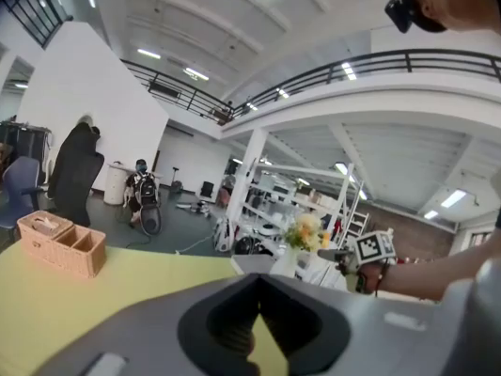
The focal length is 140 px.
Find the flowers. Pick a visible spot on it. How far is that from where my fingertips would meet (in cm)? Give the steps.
Where the fingertips would meet: at (265, 272), depth ≈ 11.0 cm
Flowers: at (305, 234), depth ≈ 48.9 cm
Ahead = object depth - fingertip depth = 48.9 - 11.0 = 37.9 cm
Right of the fingertips ≈ 17.3 cm
Down from the fingertips ≈ 4.6 cm
Distance = √(ahead² + right² + down²) = √(37.9² + 17.3² + 4.6²) = 41.9 cm
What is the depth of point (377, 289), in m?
0.25
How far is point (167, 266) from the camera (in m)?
0.48
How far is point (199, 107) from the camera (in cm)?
386.5
